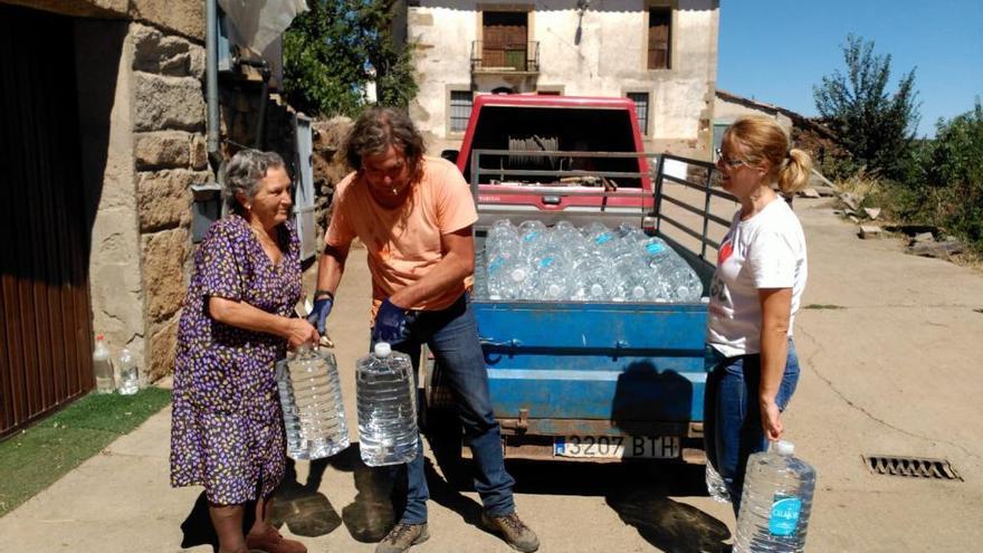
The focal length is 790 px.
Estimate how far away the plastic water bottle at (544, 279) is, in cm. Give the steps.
Edges: (548, 253), (548, 301)
Physical span ≈ 26.0 cm
Apparent span = 301 − 253 = 48 px
Depth = focal length × physical span ÷ apparent span = 790 × 26.0 ÷ 48 = 427.9 cm
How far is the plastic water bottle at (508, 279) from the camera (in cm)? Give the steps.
Edges: (504, 254), (504, 300)
Physical span ≈ 24.5 cm
Apparent span = 300 − 254 = 46 px
Depth = focal length × physical span ÷ apparent span = 790 × 24.5 ÷ 46 = 420.8 cm
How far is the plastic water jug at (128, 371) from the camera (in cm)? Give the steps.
Edges: (128, 348), (126, 395)
Physical span ≈ 31.6 cm
Apparent span = √((128 − 126)² + (395 − 348)²) = 47 px
Depth = focal length × physical span ÷ apparent span = 790 × 31.6 ÷ 47 = 531.1 cm
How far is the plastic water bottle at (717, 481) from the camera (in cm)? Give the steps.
Edges: (708, 460), (726, 502)
Physical span ≈ 19.2 cm
Apparent span = √((726 − 708)² + (502 − 460)²) = 46 px
Depth = focal length × physical span ÷ apparent span = 790 × 19.2 ÷ 46 = 329.7 cm
